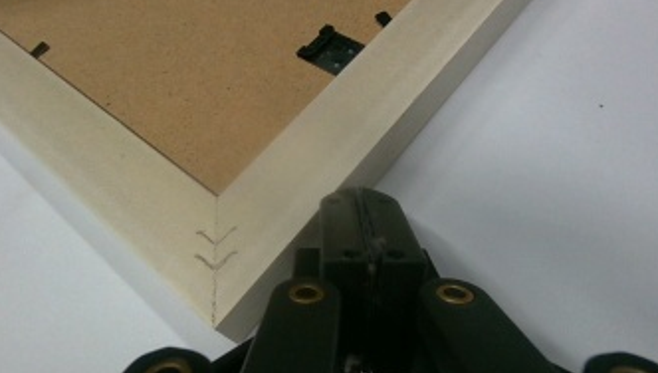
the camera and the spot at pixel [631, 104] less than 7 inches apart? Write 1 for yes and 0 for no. 1
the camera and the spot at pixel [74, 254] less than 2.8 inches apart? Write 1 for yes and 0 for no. 0
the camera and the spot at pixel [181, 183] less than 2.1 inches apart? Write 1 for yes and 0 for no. 0
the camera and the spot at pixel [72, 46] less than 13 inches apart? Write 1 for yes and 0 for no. 1
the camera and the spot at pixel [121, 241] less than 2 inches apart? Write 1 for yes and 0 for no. 0
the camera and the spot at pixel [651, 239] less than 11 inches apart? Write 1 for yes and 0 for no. 1
